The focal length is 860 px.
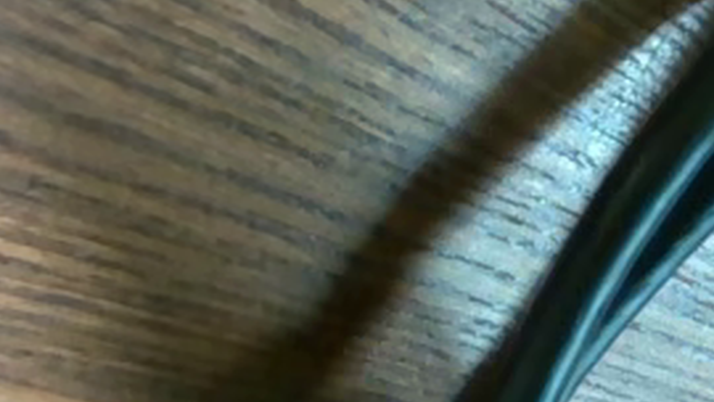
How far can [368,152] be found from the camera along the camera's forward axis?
0.068 metres

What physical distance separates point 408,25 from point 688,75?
0.026m

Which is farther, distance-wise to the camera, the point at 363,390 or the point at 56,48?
the point at 363,390

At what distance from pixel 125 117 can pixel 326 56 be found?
0.047 feet

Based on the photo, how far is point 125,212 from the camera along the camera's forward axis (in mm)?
65

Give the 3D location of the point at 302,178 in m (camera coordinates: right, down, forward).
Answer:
(-0.004, -0.002, 0.067)

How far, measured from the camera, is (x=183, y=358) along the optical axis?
73 millimetres

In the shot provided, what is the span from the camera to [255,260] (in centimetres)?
7.0

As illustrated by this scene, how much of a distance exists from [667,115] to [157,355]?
0.048m

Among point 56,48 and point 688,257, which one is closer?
point 56,48

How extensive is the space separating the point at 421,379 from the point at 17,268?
0.037m

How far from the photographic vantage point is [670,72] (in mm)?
71

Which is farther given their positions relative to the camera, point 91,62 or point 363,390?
point 363,390

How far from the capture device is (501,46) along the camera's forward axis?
0.066 m

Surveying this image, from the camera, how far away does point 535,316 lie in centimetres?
8.0

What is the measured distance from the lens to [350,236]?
7.1 centimetres

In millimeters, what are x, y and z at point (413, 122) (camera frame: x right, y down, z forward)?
(5, -6, 67)

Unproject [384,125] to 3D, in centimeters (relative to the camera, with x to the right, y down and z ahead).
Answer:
(0.2, -0.6, 6.7)

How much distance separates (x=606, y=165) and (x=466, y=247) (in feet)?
0.047

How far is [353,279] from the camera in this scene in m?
0.073

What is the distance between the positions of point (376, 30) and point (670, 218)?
34 mm
